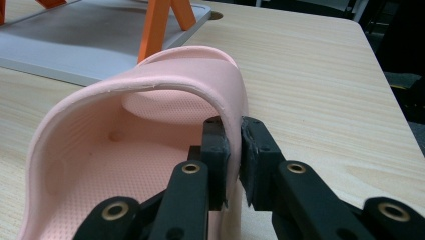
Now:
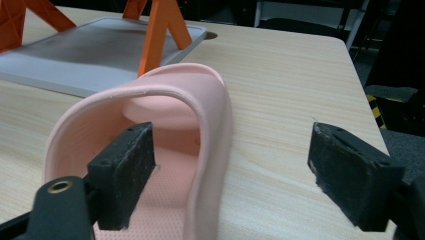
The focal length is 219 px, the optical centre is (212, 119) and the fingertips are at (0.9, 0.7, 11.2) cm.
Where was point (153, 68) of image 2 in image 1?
[156, 52]
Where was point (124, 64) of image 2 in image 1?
[122, 47]
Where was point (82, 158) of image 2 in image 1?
[77, 162]
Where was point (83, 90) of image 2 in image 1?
[75, 76]
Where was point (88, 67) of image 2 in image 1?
[81, 49]
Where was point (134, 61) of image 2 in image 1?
[133, 43]
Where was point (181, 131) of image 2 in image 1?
[190, 125]
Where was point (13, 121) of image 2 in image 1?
out of view
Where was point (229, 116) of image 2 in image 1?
[246, 109]
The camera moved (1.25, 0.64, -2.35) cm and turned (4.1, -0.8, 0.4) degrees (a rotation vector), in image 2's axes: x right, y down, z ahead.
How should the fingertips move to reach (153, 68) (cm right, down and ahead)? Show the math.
In image 1: (156, 52)
Lens distortion: small
Without the rotation = (156, 52) rotated by (-4.1, 0.8, -0.4) degrees = (160, 69)
Parallax in x = 160 − 153 = 7 px, too small to triangulate
Estimated depth ≈ 25.3 cm
Right of the camera = (x − centre x) × depth ÷ focal length = (153 − 212) × 25.3 ÷ 219 = -6.8 cm
Down from the camera = (y − centre y) × depth ÷ focal length = (68 − 119) × 25.3 ÷ 219 = -5.9 cm
Offset = (right, down, depth) − fingertips = (-6.8, -5.9, 25.3) − (0.9, 0.7, 11.2) = (-7.7, -6.6, 14.1) cm
Would closing now pinch that exact spot? no
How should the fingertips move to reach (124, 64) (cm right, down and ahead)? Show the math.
In image 1: (122, 47)
Lens distortion: small
Without the rotation = (122, 47) rotated by (-4.1, 0.8, -0.4) degrees = (127, 65)
Parallax in x = 127 − 124 = 3 px, too small to triangulate
Estimated depth ≈ 28.4 cm
Right of the camera = (x − centre x) × depth ÷ focal length = (124 − 212) × 28.4 ÷ 219 = -11.4 cm
Down from the camera = (y − centre y) × depth ÷ focal length = (64 − 119) × 28.4 ÷ 219 = -7.1 cm
Offset = (right, down, depth) − fingertips = (-11.4, -7.1, 28.4) − (0.9, 0.7, 11.2) = (-12.3, -7.8, 17.2) cm
Would closing now pinch that exact spot? no
